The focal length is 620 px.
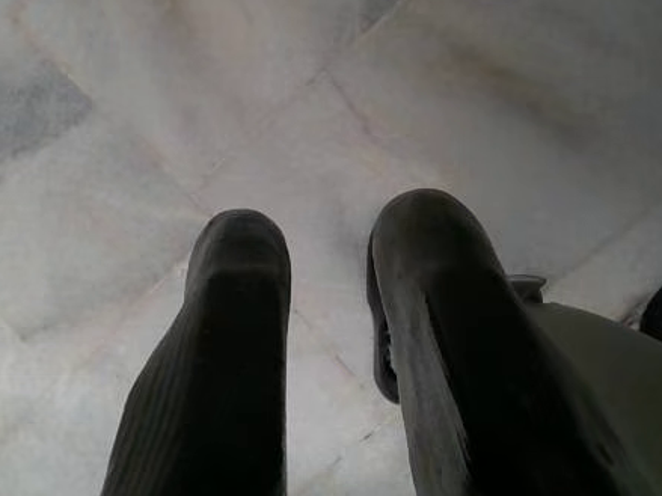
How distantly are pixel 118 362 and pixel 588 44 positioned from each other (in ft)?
1.954

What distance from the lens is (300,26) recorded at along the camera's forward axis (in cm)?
62.9

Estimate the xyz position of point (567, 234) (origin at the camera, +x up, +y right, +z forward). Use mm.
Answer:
(15, 241, 651)

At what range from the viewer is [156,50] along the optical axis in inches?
24.86

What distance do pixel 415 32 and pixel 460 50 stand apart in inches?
1.96

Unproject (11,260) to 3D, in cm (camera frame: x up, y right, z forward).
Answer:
(-1.4, -35.2, 66.0)

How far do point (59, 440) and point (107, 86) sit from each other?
1.296ft

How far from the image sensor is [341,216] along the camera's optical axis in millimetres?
651

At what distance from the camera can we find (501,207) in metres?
0.649

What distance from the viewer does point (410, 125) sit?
640mm

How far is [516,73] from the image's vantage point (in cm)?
63.4

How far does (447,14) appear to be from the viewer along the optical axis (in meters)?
0.627

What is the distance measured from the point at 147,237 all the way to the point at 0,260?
16.8cm

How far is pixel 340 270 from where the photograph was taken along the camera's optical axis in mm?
657

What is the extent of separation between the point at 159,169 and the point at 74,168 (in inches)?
3.68

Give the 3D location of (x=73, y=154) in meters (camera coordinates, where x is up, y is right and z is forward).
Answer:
(0.101, -0.279, 0.645)

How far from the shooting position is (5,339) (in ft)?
2.203

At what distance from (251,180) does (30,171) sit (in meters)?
0.242
